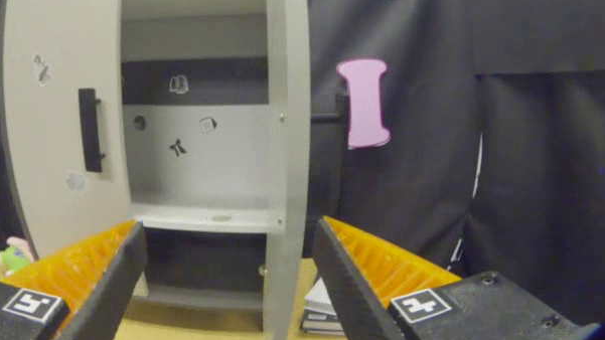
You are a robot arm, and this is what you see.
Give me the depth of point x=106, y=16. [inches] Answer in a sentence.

Point x=106, y=16 lies at roughly 14.4 in from the camera.

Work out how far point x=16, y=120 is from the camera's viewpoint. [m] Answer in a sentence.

Point x=16, y=120 lies at roughly 0.390 m from the camera.

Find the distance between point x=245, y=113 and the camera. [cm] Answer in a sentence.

Looking through the camera, point x=245, y=113 is about 76.6 cm away.

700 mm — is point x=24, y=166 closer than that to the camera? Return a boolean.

True

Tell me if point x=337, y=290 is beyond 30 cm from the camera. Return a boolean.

False

